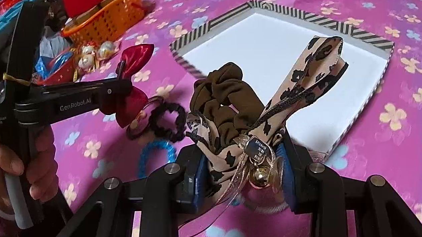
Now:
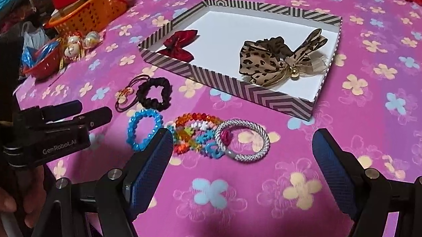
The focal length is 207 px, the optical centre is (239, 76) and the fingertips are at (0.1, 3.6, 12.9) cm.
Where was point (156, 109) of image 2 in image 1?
[170, 141]
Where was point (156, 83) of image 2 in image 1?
[170, 108]
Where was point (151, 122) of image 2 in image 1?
[164, 155]
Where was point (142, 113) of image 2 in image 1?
[154, 144]
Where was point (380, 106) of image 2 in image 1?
[418, 143]
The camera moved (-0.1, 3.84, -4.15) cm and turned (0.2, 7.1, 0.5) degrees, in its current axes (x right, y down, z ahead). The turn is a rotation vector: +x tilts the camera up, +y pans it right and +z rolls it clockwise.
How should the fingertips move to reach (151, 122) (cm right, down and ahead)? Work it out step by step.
Same point in image 1: (164, 155)
Lens distortion: too large to triangulate
Depth ≈ 26.6 cm
Right of the camera ≈ -12.3 cm
Down from the camera ≈ 6.4 cm
From the fingertips = (right, down, depth) - fingertips = (-12.3, 6.4, 26.6) - (0.1, 3.6, 12.9) = (-12.4, 2.8, 13.7) cm
If I closed now, would that point be between the fingertips? no
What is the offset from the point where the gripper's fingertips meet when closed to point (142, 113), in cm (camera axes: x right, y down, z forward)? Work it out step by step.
Same point in image 1: (154, 144)
Lens distortion: too large to triangulate
Depth ≈ 27.2 cm
Right of the camera ≈ -13.9 cm
Down from the camera ≈ 5.3 cm
From the fingertips = (right, down, depth) - fingertips = (-13.9, 5.3, 27.2) - (0.1, 3.6, 12.9) = (-14.0, 1.7, 14.3) cm
If I closed now, would that point be between the fingertips? no
